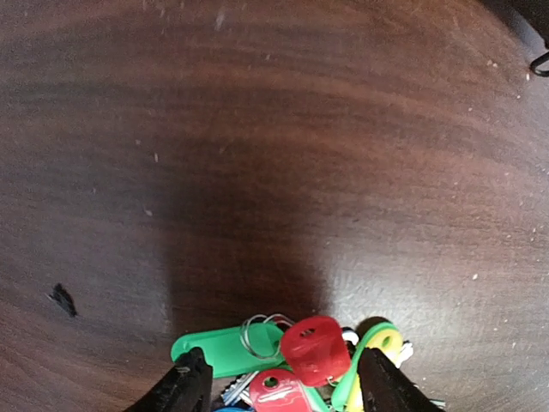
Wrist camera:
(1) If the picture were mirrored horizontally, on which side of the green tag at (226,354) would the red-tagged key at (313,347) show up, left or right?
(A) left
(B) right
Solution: A
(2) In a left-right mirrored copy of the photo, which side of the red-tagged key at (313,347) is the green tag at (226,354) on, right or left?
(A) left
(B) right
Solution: B
